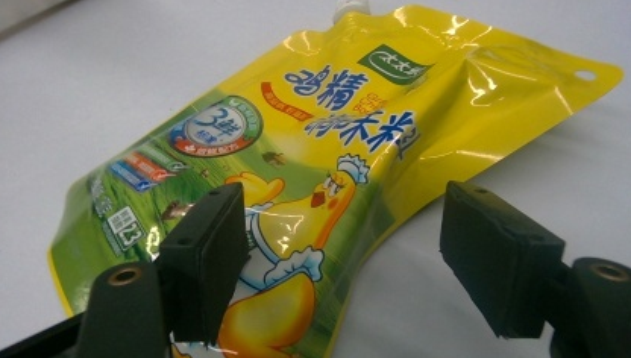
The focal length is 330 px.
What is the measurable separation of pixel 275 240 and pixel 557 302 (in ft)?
0.238

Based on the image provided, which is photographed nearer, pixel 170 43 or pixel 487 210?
pixel 487 210

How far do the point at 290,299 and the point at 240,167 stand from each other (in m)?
0.060

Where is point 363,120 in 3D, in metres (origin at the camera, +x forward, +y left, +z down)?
(0.116, -0.017, -0.020)

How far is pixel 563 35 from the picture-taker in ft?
0.577

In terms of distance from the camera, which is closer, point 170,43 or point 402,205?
point 402,205

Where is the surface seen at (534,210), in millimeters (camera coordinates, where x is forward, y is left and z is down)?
(125, -84, 12)

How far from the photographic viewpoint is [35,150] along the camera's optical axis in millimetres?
178

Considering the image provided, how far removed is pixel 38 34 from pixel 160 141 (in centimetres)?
20.4

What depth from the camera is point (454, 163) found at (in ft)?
0.377

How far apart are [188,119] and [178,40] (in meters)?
0.102

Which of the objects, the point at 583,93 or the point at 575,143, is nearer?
the point at 583,93

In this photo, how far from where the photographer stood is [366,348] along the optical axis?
10.6 cm

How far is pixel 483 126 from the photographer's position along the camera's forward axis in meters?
0.114

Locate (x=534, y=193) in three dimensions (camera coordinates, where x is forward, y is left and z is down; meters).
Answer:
(0.129, -0.086, 0.006)

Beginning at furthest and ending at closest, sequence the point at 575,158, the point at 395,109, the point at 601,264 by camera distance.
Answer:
the point at 575,158, the point at 395,109, the point at 601,264

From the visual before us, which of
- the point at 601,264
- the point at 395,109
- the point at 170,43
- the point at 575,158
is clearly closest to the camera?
the point at 601,264

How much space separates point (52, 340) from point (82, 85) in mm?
200

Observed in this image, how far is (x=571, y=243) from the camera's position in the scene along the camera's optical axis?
4.57 inches

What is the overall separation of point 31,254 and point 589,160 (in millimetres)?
240

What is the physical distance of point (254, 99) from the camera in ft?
0.521

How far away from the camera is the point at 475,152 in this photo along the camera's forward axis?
114 mm

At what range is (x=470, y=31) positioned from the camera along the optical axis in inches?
5.98
